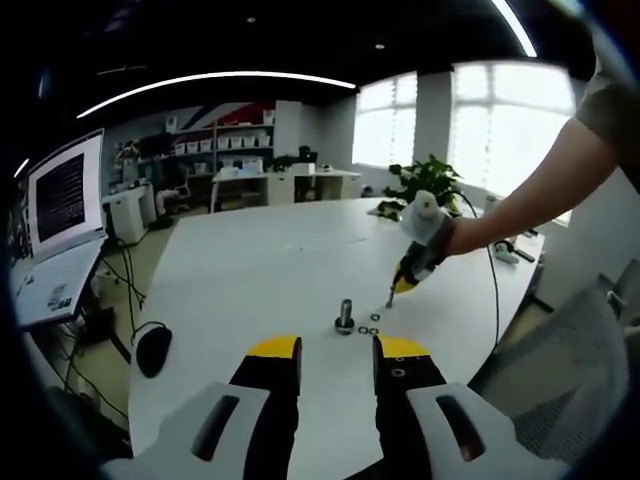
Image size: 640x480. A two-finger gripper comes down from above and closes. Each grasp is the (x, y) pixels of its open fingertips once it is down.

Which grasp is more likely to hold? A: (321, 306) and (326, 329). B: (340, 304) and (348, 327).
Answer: B

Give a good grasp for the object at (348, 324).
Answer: [[332, 317], [358, 314]]

